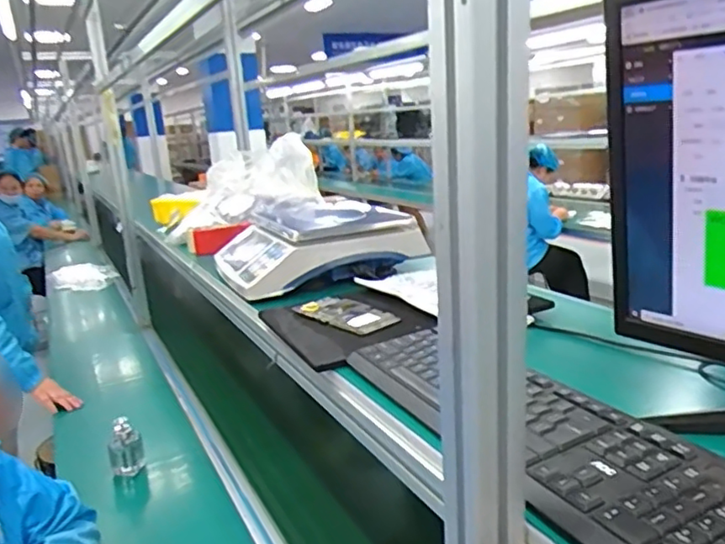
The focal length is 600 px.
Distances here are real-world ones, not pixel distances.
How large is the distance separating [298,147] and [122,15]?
103.6 centimetres

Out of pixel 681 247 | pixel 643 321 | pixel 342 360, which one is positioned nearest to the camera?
pixel 681 247

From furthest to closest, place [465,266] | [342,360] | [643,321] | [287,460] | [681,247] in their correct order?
[287,460] > [342,360] > [643,321] > [681,247] > [465,266]

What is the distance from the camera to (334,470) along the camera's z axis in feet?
4.426

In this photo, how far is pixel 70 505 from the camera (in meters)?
0.950

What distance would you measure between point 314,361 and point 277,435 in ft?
2.428

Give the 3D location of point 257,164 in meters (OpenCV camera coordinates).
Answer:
(-0.289, -0.297, 1.687)

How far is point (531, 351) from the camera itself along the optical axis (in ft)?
2.490

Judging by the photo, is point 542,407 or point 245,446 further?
point 245,446

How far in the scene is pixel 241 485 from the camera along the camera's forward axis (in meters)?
1.210

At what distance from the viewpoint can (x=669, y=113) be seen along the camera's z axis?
18.77 inches

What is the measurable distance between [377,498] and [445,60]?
1019 mm

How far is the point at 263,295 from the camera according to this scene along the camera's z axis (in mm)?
935

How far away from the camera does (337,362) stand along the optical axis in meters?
0.682

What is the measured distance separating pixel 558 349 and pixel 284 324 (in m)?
0.360

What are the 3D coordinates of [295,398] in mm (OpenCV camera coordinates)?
(-181, 343, 1632)

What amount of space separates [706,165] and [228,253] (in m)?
0.858

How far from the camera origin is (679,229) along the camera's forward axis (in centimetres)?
49.5

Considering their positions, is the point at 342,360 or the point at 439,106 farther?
the point at 342,360

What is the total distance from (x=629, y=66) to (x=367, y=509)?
0.957 m

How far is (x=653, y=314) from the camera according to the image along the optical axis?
1.780ft

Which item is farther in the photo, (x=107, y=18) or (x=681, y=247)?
(x=107, y=18)

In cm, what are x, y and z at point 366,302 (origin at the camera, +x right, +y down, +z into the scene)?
(0.6, 4.3, 85.8)
